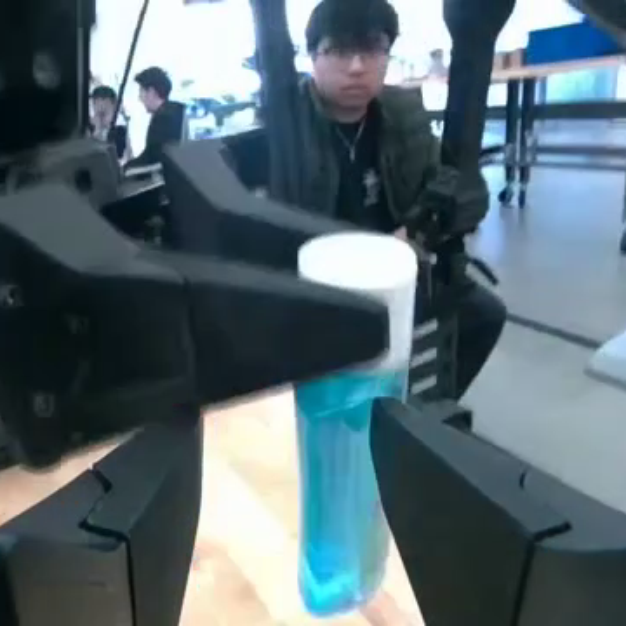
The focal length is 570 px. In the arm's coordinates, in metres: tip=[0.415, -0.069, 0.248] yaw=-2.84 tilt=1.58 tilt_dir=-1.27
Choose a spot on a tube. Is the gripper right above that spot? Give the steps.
Tube: pixel (346, 470)
Going straight down, the gripper lands at: (284, 416)
Offset right in the image ≈ 0.011 m
Offset up in the image ≈ 0.001 m
Image right, in the arm's axes = (cos(yaw), sin(yaw)) = (cos(-2.84), sin(-2.84)) = (-0.955, -0.297)
Image up, in the arm's axes = (-sin(yaw), cos(yaw)) = (0.297, -0.955)
Move = offset right × image right + offset up × image up = 0.011 × (-0.955, -0.297) + 0.001 × (0.297, -0.955) = (-0.010, -0.004) m
Target = tip + move = (0.415, -0.069) + (-0.010, -0.004) = (0.405, -0.073) m
Length of the move = √((-0.010)² + (-0.004)²) = 0.011 m
Lined up (within 0.02 m)? 0.011 < 0.02, so yes
